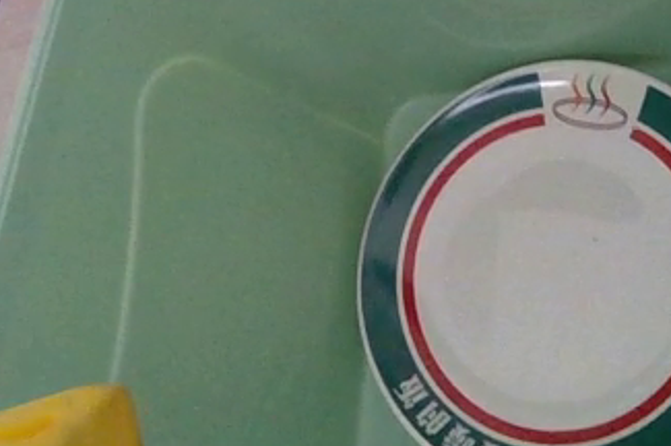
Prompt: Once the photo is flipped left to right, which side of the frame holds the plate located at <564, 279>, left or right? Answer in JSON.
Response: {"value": "left"}

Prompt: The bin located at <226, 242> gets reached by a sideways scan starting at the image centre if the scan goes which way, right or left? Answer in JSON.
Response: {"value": "left"}

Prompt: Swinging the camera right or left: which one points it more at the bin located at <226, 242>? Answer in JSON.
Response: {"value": "left"}

